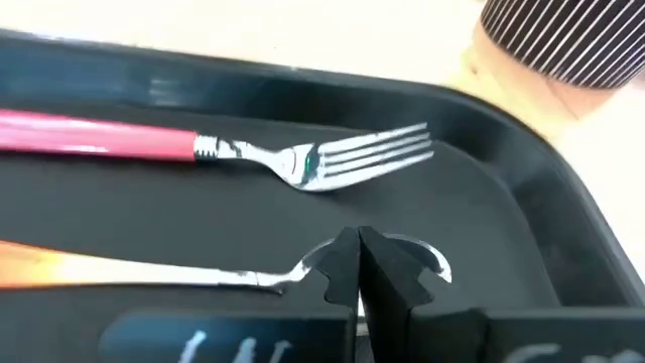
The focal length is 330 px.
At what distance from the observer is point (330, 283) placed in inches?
2.55

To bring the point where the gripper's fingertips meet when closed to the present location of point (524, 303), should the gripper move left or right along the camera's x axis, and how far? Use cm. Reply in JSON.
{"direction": "right", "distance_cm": 7.1}

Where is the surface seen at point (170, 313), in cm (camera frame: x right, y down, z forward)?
(-1.6, 1.4, 3.4)

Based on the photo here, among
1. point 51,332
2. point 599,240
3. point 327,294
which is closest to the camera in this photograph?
point 327,294

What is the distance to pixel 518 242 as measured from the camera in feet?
0.479

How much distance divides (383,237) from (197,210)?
0.257 ft

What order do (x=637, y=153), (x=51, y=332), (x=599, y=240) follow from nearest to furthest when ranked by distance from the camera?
1. (x=51, y=332)
2. (x=599, y=240)
3. (x=637, y=153)

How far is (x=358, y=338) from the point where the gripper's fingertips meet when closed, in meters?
0.036

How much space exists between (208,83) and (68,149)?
66 mm

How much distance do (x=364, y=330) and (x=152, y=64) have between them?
0.150 metres

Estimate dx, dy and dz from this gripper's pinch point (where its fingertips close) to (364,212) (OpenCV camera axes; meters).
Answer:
(0.007, -0.005, 0.034)

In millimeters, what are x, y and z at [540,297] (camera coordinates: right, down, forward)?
(89, 47, 131)

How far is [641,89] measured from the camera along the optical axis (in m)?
0.252

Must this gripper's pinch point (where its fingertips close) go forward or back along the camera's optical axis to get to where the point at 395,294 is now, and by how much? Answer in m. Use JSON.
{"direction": "back", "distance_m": 0.045}

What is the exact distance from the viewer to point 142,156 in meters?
0.139

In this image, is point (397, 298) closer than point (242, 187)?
Yes

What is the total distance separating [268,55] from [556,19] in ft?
0.646

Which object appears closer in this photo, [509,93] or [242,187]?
[242,187]

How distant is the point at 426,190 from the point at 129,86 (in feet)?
0.502

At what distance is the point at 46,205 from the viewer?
122mm

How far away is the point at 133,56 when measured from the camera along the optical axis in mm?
152

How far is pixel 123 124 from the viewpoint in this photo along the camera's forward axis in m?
0.141

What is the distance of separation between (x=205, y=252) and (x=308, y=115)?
0.282ft

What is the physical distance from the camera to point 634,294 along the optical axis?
0.362 feet

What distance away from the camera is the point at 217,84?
159 mm

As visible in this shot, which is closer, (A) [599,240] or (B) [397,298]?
(B) [397,298]

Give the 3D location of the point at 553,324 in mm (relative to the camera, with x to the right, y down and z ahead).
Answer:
(24, 15, 33)
